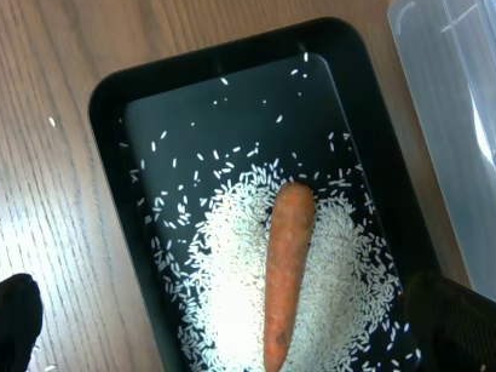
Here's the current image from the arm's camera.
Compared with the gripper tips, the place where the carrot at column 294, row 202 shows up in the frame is higher.
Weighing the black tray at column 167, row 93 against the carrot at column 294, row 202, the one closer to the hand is the carrot.
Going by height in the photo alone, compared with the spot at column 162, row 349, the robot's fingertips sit higher.
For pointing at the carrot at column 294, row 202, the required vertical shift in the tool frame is down.
